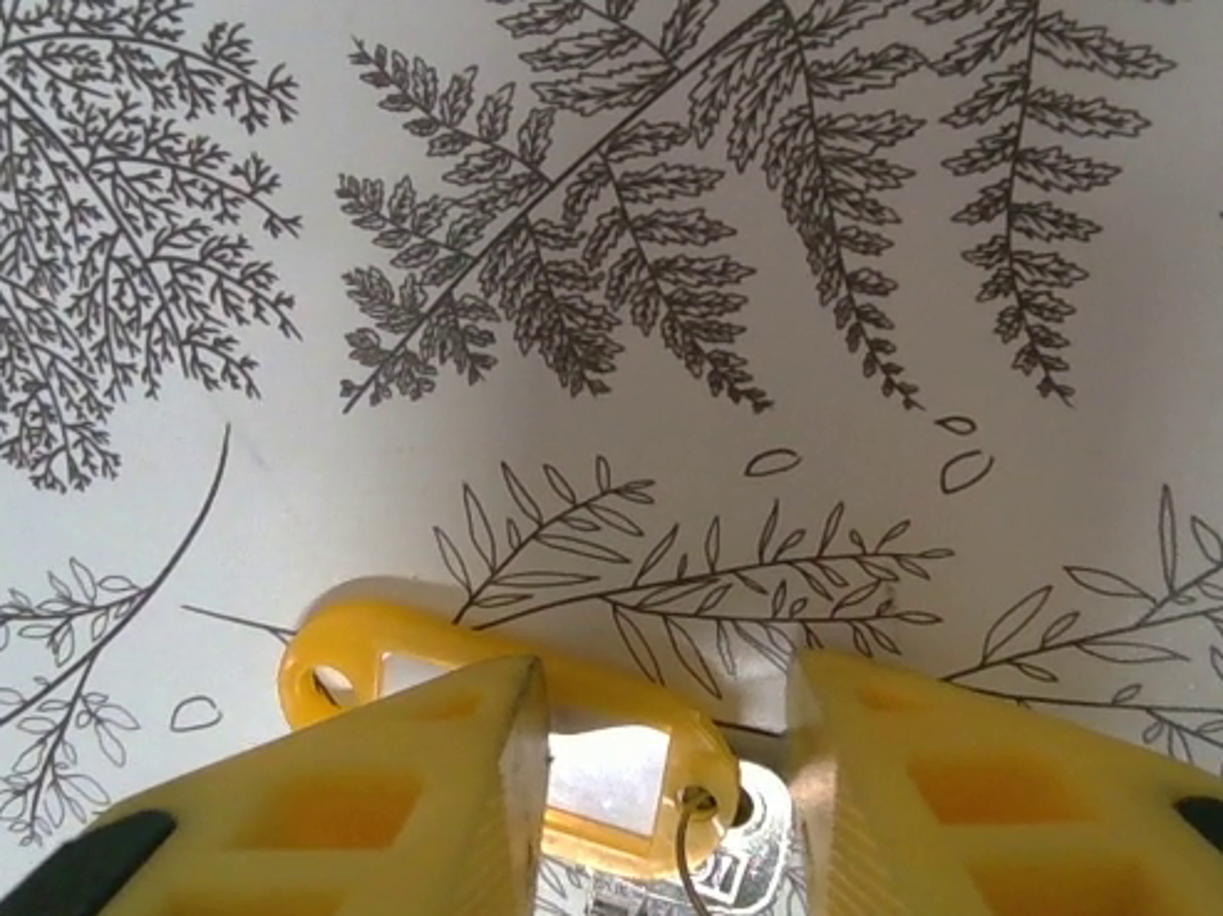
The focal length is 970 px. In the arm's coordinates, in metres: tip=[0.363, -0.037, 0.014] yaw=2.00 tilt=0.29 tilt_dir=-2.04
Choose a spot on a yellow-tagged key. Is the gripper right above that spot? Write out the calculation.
Yellow-tagged key: at (601, 748)
Where the gripper would land: (670, 684)
Error right in the image: about -0.007 m
Error up in the image: about -0.007 m
Image right, in the arm's axes = (cos(yaw), sin(yaw)) = (cos(2.00), sin(2.00)) = (-0.416, 0.909)
Image up, in the arm's axes = (-sin(yaw), cos(yaw)) = (-0.909, -0.416)
Move = error right * image right + error up * image up = -0.007 * (-0.416, 0.909) + (-0.007) * (-0.909, -0.416) = (0.009, -0.003) m
Goal = tip + move = (0.363, -0.037) + (0.009, -0.003) = (0.372, -0.040) m
Distance to move = sqrt(0.009^2 + (-0.003)^2) = 0.009 m
Lined up (within 0.02 m)? 0.009 < 0.02, so yes
